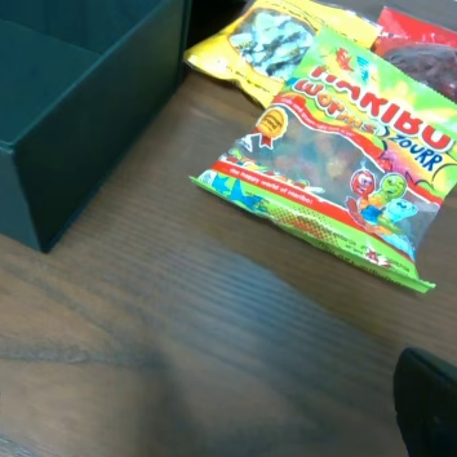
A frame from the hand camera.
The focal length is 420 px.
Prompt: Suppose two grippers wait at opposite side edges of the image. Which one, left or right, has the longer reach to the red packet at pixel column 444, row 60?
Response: left

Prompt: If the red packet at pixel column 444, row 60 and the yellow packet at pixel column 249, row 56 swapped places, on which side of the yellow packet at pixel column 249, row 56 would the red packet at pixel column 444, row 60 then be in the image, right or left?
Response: left

